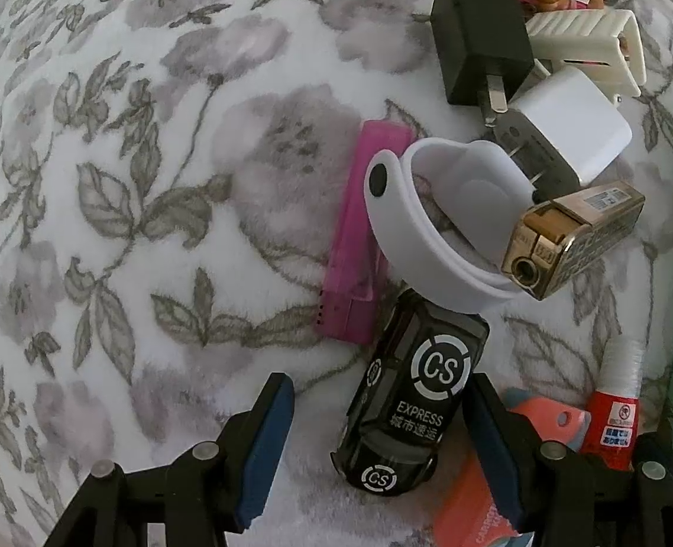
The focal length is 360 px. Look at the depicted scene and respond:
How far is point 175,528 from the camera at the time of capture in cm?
4.8

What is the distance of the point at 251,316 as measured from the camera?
129 mm

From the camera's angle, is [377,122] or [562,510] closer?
[562,510]

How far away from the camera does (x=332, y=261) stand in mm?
121

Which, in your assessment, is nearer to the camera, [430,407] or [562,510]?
[562,510]

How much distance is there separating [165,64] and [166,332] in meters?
0.133

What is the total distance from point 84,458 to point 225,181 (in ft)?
0.482

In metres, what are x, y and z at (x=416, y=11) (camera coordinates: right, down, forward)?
(0.034, -0.128, 0.140)

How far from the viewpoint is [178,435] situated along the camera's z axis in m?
0.125

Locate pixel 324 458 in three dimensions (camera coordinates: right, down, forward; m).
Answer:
(-0.006, 0.067, 0.120)

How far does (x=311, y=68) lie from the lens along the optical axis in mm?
140

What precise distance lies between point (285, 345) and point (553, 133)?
11.9 cm

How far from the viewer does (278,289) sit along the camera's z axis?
0.129 metres

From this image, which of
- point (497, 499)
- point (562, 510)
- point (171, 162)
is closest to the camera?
point (562, 510)

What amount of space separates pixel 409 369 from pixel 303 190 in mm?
75

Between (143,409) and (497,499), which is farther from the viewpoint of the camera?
(143,409)

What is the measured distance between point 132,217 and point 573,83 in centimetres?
18.7

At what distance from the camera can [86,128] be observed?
0.496ft

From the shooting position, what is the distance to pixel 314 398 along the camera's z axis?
123 mm

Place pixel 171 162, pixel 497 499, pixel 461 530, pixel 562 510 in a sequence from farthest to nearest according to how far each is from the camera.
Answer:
1. pixel 171 162
2. pixel 461 530
3. pixel 497 499
4. pixel 562 510

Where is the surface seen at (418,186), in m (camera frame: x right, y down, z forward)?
(0.029, -0.032, 0.127)

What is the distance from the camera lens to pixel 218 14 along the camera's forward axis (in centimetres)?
15.2

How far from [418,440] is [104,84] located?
22.8cm
